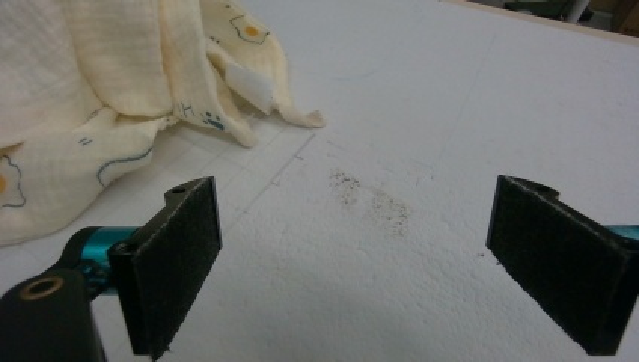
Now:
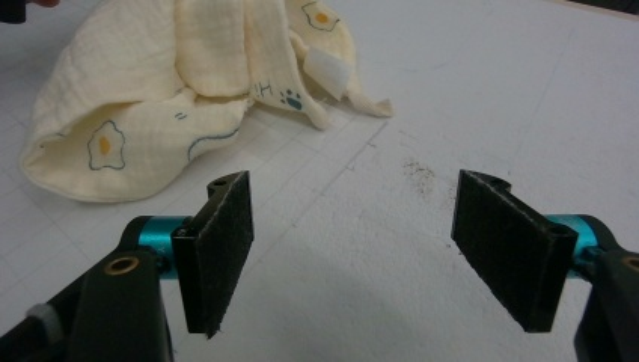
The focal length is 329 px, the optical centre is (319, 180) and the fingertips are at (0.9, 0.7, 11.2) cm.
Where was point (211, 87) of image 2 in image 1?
[132, 106]
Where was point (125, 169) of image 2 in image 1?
[27, 205]
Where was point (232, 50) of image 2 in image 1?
[150, 71]
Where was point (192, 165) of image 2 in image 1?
[108, 190]
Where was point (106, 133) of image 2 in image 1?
[0, 166]
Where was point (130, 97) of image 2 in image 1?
[28, 135]
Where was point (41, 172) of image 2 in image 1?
out of view
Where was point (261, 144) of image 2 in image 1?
[184, 162]
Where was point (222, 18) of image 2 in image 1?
[136, 38]
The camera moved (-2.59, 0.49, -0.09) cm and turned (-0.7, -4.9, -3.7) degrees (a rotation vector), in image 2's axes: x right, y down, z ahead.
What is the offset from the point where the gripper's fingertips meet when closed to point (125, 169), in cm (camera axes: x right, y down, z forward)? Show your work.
Same point in image 1: (27, 205)
Lens distortion: small
With the camera's turn undone = (27, 205) rotated by (0.7, 4.9, 3.7) degrees = (73, 183)
Disparity in x = 73 - 125 = -52 px
Pixels from centre = 73 - 319 = -246 px
Depth = (focal length * move right - pixels from centre * move ahead) / disparity = (329 * (-2.59) - (-246) * (-0.09)) / (-52) = (-852.11 - 22.14) / (-52) = -874.25 / (-52) = 16.8 cm
Right of the camera = (x - centre x) * depth / focal length = (125 - 319) * 16.8 / 329 = -9.9 cm
Down from the camera = (y - centre y) * depth / focal length = (169 - 180) * 16.8 / 329 = -0.6 cm
From the fingertips = (right, down, depth) - fingertips = (-9.9, -0.6, 16.8) - (0.9, 0.7, 11.2) = (-10.8, -1.3, 5.6) cm
Would the fingertips close on that exact spot? no
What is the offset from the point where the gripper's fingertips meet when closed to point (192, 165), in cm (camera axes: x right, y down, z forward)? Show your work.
Same point in image 1: (108, 190)
Lens distortion: small
With the camera's turn undone = (108, 190) rotated by (0.7, 4.9, 3.7) degrees = (146, 173)
Disparity in x = 146 - 192 = -46 px
Pixels from centre = 146 - 319 = -173 px
Depth = (focal length * move right - pixels from centre * move ahead) / disparity = (329 * (-2.59) - (-173) * (-0.09)) / (-46) = (-852.11 - 15.57) / (-46) = -867.68 / (-46) = 18.9 cm
Right of the camera = (x - centre x) * depth / focal length = (192 - 319) * 18.9 / 329 = -7.3 cm
Down from the camera = (y - centre y) * depth / focal length = (165 - 180) * 18.9 / 329 = -0.9 cm
From the fingertips = (right, down, depth) - fingertips = (-7.3, -0.9, 18.9) - (0.9, 0.7, 11.2) = (-8.2, -1.6, 7.7) cm
Would the fingertips close on that exact spot? no
